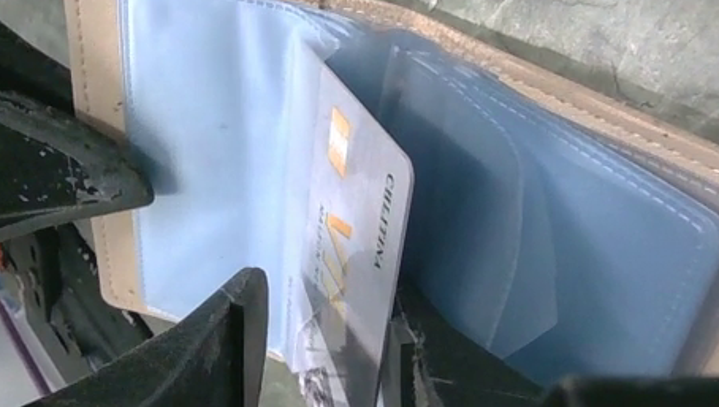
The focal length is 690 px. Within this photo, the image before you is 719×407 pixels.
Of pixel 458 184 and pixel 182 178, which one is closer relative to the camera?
pixel 458 184

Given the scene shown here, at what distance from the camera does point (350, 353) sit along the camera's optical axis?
14.1 centimetres

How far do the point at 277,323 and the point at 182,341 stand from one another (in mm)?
72

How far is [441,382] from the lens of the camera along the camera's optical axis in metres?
0.083

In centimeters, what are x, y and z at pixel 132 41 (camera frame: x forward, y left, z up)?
(14.8, 5.0, 3.5)

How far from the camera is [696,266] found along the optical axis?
0.101 metres

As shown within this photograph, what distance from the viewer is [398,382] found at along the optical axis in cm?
10.3

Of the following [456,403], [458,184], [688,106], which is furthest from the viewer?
[458,184]

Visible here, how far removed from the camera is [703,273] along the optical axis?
0.101 metres

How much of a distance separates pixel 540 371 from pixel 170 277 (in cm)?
10.1

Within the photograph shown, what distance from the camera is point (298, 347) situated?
164 mm

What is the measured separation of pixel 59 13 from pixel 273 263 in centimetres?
15.9

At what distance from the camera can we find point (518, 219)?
0.401ft

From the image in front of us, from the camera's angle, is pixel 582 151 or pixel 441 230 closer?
pixel 582 151

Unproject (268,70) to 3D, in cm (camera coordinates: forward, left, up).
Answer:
(14.4, 1.9, 2.8)

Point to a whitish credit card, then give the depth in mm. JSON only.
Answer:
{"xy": [358, 220], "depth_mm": 128}

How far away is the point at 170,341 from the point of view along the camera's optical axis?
10.2cm
